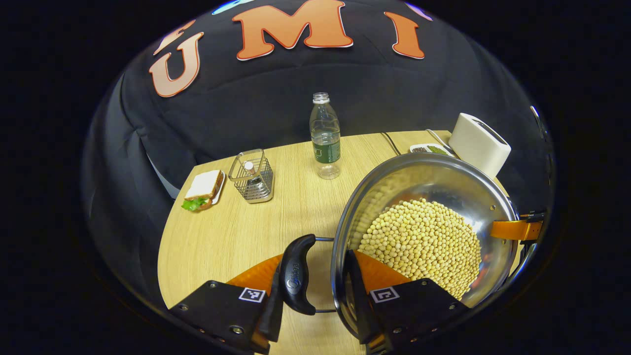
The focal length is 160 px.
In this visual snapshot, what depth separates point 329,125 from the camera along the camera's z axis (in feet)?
0.92

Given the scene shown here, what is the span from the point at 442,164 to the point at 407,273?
0.518 feet

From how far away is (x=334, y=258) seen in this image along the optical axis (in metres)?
0.10

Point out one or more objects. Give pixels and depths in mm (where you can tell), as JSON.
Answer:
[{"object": "shiny wire-metal basket", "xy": [251, 176]}, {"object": "pot", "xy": [424, 231], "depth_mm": 157}, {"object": "clear plastic bottle", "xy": [325, 135]}, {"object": "counter", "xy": [236, 231]}]

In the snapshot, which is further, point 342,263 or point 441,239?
point 441,239

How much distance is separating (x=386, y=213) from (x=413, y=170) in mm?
70

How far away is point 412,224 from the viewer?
0.17 metres

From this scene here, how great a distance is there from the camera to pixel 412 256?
135 mm

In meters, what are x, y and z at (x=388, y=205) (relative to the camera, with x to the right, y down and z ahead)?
(0.095, 0.037, 0.184)

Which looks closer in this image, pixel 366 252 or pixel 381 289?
pixel 381 289

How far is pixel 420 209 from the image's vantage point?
0.587 ft

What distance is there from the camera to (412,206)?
18.4cm

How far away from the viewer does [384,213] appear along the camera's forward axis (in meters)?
0.18

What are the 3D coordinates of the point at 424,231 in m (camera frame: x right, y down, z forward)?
(0.142, 0.077, 0.157)

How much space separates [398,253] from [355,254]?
0.225ft

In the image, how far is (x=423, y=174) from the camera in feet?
0.56

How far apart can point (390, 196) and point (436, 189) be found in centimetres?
8.2

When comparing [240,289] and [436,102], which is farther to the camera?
[436,102]
